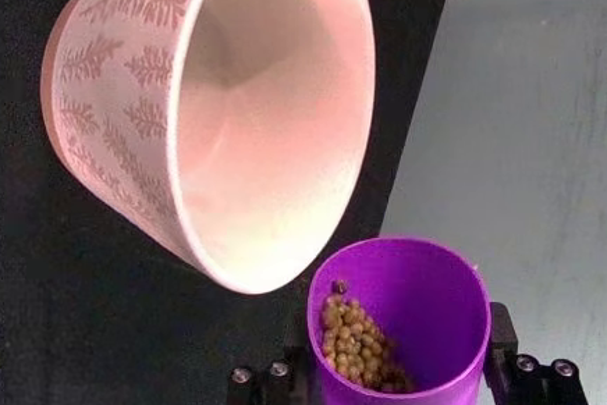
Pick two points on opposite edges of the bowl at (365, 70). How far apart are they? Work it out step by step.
Real size ≈ 13.2 cm
Edges: (74, 176), (375, 56)
Size in pixels = √((375 - 74)² + (176 - 56)²) = 324 px
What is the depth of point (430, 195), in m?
0.811
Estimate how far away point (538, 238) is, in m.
0.736
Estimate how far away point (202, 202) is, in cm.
23.4
